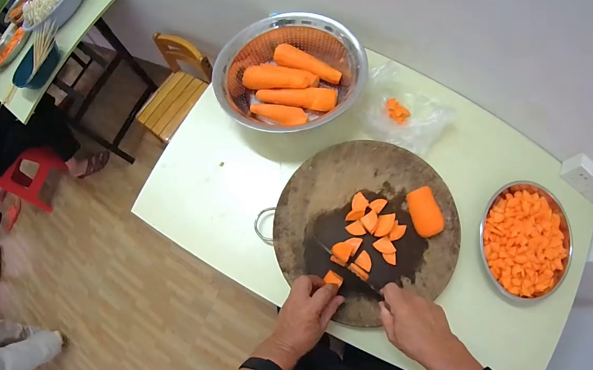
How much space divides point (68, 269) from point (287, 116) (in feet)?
4.762

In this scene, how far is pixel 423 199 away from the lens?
0.527m

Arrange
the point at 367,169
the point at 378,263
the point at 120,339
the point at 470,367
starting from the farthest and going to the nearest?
the point at 120,339 → the point at 367,169 → the point at 378,263 → the point at 470,367

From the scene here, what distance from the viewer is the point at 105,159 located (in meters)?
1.401

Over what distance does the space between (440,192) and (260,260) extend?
34.6 centimetres

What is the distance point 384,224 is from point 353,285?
116mm

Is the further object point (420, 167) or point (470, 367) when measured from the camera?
point (420, 167)

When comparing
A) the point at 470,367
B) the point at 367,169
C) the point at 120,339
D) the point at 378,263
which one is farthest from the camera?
the point at 120,339

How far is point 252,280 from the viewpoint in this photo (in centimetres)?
54.2

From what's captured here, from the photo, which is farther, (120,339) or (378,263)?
(120,339)

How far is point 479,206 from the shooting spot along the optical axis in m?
0.555

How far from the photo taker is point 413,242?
1.725 ft

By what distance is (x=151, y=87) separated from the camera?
1347mm

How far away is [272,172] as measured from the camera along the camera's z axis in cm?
61.5

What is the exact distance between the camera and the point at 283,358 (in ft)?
1.331

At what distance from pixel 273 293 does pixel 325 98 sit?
373 mm

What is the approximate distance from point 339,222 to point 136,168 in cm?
118.6

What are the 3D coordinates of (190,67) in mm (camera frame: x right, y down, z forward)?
(-492, -543, 1350)

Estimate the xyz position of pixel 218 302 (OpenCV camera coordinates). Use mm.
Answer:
(-319, 455, 1183)

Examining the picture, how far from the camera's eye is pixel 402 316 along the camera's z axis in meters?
0.374

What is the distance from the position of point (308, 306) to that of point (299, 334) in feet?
0.143

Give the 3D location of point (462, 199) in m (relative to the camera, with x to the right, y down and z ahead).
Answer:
(0.319, 0.022, 0.564)
